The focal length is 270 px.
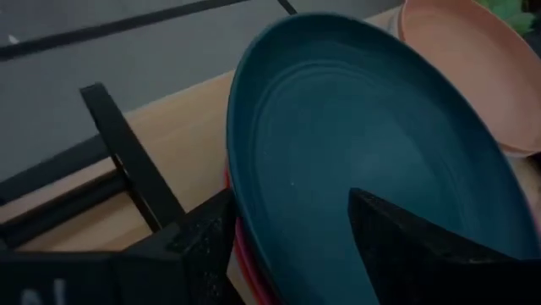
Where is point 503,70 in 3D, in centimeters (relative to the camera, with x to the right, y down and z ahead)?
(25.1, -9.2, 29.4)

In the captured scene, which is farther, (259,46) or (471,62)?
(471,62)

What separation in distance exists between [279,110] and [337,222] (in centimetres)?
6.8

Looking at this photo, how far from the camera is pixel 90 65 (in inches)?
46.08

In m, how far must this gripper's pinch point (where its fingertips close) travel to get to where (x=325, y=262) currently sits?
0.042

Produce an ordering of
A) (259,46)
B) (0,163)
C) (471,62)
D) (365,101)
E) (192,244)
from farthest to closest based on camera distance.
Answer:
(0,163) > (471,62) > (365,101) > (259,46) > (192,244)

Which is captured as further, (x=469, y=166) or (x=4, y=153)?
(x=4, y=153)

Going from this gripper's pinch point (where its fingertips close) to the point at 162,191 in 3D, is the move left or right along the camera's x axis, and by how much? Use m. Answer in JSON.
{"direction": "left", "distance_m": 0.065}

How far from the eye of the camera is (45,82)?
3.543 ft

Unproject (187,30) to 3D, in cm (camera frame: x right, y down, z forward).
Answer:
(-44.4, -65.1, 141.5)

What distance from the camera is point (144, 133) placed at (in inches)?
7.50

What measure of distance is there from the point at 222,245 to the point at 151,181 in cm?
7.2

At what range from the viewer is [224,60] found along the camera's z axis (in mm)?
1421

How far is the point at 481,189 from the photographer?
7.31 inches

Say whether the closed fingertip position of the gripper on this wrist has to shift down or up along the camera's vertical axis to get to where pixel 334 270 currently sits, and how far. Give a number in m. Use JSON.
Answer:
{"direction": "down", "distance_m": 0.036}

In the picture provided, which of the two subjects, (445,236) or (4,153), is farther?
(4,153)

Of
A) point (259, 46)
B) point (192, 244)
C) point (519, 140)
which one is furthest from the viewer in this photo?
point (519, 140)

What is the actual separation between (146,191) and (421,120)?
0.615ft

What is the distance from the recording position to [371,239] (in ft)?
0.286

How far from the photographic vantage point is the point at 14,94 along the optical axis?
3.352 feet

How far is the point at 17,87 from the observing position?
103.4 cm

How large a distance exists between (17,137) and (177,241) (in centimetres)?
128.3

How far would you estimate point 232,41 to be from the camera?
1.488m

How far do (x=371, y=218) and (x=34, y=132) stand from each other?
4.256 feet

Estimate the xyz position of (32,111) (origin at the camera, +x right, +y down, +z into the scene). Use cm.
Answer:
(-90.9, -16.7, 102.5)

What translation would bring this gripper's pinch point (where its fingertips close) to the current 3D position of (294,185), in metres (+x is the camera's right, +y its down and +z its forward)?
(0.001, -0.004, 0.034)
